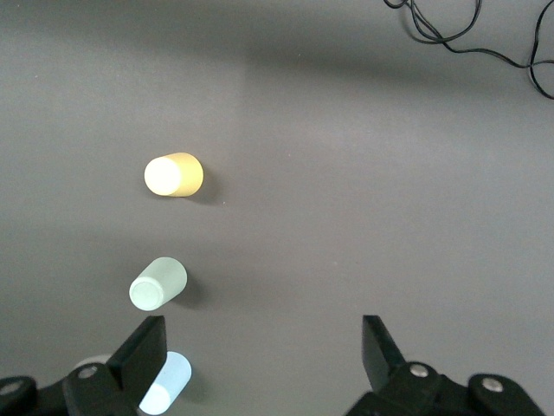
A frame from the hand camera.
the point at 254,128 further than 100cm from cam
(A) Yes
(B) No
Answer: B
Now determine: the point at 393,358 or the point at 429,153, which is farther from the camera?
(A) the point at 429,153
(B) the point at 393,358
Answer: A
Would you say the point at 51,22 lies more than 30cm from where the camera is?
(A) No
(B) Yes
Answer: B
Depth reading at the point at 112,329?
(A) 62.8cm
(B) 101.5cm
(C) 164.0cm
(D) 38.9cm
Answer: A
How far from the camera would you say the point at 12,173 is?
(A) 34.2cm
(B) 59.7cm
Answer: B
Could you check if the point at 246,328 is closer to the camera than 27cm?
(A) No
(B) Yes
Answer: A
